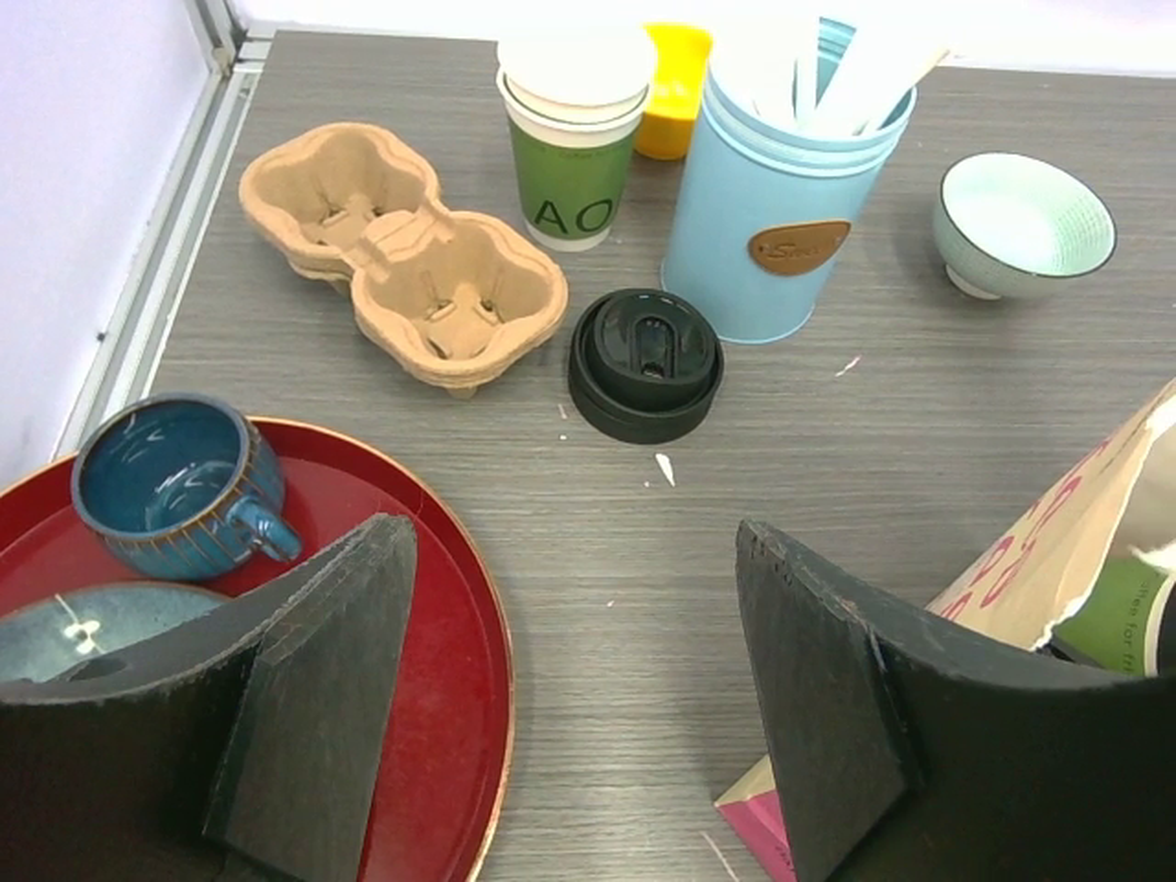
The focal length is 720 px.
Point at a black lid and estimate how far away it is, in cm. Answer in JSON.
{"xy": [647, 353], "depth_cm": 40.4}
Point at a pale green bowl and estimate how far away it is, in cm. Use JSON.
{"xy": [1022, 228], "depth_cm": 49.1}
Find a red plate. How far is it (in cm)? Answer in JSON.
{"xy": [451, 734], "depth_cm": 33.4}
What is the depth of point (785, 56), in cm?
37.3
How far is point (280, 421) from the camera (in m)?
0.382
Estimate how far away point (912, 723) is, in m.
0.072
